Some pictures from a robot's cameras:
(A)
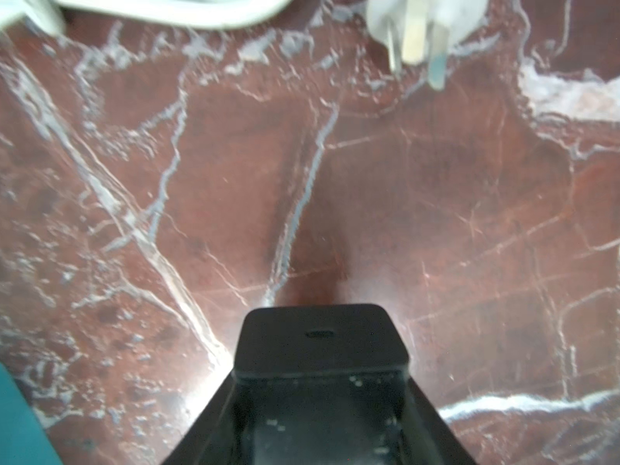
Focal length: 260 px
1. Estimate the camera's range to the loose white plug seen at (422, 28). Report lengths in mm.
74 millimeters
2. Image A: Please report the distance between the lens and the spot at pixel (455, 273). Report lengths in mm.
127 millimeters
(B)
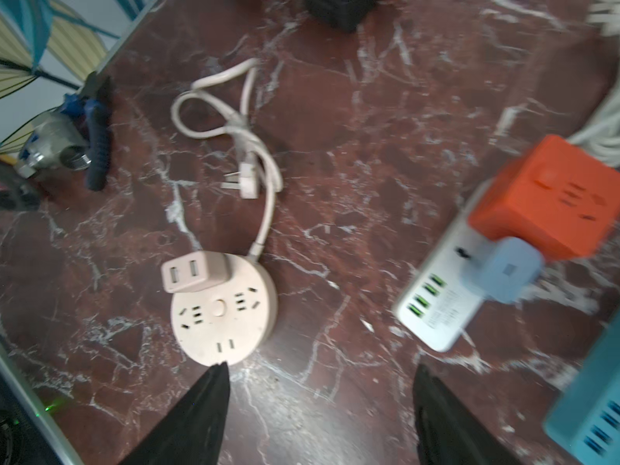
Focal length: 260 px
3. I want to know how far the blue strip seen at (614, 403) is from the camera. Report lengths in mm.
194 millimeters
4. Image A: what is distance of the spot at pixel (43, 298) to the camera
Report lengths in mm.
128 millimeters
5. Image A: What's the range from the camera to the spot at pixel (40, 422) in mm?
142 millimeters
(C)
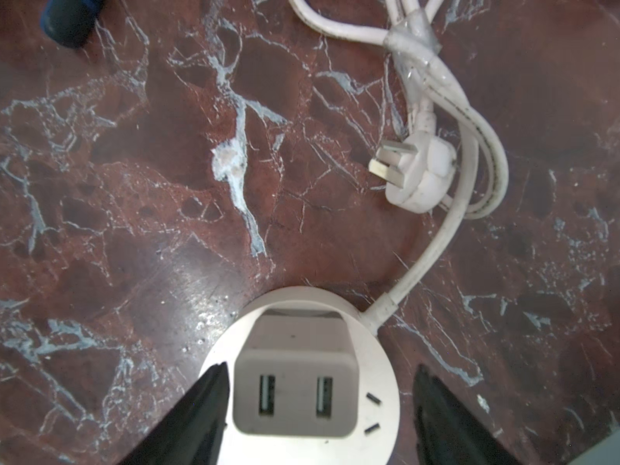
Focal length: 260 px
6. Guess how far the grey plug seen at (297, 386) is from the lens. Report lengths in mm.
83 millimeters
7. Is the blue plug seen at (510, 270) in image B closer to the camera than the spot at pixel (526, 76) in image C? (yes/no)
No
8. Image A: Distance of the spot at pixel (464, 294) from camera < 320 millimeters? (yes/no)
Yes
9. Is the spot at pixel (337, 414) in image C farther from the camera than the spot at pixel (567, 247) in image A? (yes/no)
No
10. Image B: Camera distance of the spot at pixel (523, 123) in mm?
263 millimeters
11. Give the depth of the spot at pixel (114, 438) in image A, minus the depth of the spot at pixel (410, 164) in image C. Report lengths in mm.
23 millimeters
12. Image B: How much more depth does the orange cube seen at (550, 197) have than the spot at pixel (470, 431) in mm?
103 millimeters
